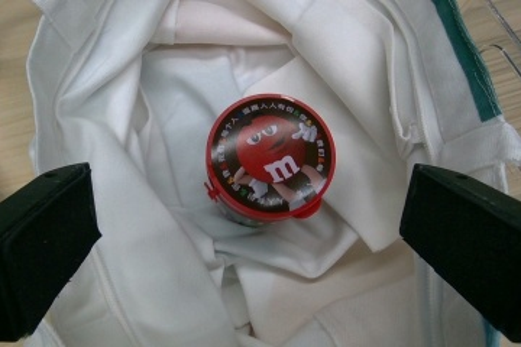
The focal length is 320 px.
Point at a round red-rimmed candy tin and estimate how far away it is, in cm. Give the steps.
Pixel: (271, 156)
Endpoints: (206, 159), (335, 159)
Size in pixels = 335 - 206 = 129 px
Real size ≈ 6.4 cm
Depth = focal length · real size / size in pixels = 320 · 6.4 / 129 = 15.9 cm
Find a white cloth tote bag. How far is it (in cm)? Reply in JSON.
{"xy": [190, 279], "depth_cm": 15.5}
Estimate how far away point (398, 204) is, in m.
0.20
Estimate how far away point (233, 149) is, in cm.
15.4
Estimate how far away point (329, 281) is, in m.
0.20
